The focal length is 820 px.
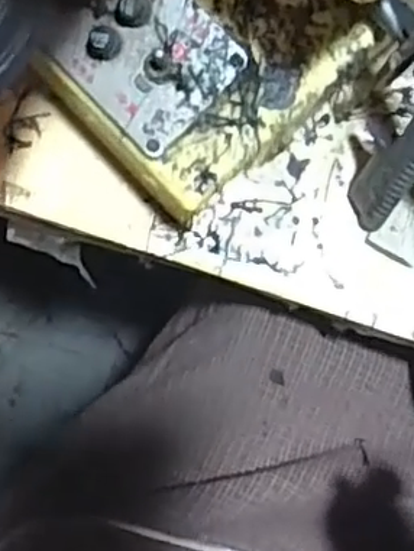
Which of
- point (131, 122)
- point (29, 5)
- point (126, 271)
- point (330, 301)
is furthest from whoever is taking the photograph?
point (126, 271)

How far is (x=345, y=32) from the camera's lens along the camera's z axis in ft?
1.335

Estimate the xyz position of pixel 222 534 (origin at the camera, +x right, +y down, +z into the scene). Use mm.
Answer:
(9, 145, 460)

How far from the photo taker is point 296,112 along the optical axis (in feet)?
1.324

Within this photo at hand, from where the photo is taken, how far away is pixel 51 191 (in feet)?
1.478

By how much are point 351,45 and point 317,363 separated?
19.0 cm

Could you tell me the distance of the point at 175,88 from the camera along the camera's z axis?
0.382 meters

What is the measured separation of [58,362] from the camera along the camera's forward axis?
929 mm

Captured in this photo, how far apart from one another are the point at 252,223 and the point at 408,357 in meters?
0.141

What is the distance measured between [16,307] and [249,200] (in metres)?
0.545

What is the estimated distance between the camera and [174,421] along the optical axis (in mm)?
462

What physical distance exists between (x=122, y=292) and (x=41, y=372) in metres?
0.132

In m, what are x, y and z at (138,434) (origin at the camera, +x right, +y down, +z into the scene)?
(-0.038, 0.089, 0.460)

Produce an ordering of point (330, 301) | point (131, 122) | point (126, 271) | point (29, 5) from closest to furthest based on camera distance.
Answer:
point (29, 5) < point (131, 122) < point (330, 301) < point (126, 271)

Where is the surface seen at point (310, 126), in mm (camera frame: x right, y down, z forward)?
(59, -84, 461)

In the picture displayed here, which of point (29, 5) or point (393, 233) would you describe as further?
point (393, 233)

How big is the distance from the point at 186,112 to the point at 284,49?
64 millimetres

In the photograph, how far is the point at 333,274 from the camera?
1.488 ft

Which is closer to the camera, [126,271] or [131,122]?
[131,122]

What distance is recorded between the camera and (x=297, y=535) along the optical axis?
18.77 inches

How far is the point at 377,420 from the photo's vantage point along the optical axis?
0.502 m

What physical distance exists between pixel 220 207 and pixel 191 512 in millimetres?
166
